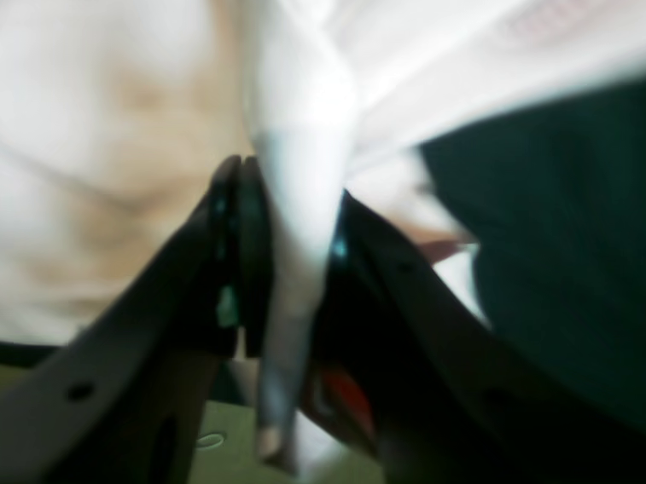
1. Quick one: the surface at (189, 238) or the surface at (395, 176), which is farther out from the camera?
The surface at (395, 176).
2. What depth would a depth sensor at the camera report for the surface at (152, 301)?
7.2 cm.
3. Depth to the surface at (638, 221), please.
20.5 cm.
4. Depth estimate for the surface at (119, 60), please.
16.7 cm.
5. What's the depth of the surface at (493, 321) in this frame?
21.9 cm.
